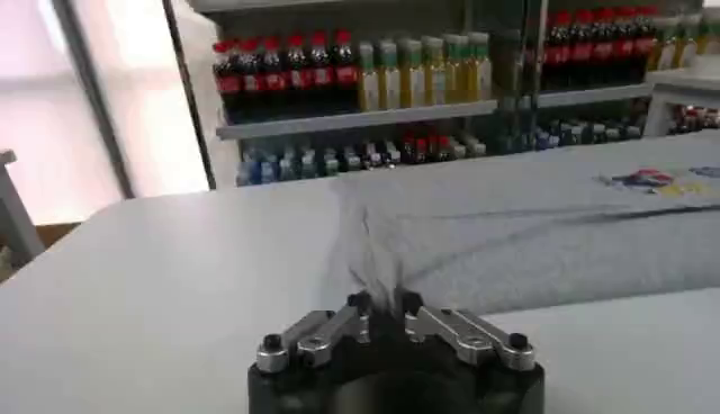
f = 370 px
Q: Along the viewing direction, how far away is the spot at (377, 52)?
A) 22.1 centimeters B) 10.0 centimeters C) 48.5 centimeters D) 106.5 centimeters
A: D)
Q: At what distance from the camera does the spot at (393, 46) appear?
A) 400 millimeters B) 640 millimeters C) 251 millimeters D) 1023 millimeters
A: D)
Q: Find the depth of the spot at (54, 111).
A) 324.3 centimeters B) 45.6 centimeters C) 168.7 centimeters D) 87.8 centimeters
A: C)
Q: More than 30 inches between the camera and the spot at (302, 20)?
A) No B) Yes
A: B)
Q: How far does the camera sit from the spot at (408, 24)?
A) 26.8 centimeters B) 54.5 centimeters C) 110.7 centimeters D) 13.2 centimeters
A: C)
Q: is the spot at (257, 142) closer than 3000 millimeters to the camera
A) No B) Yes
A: B)
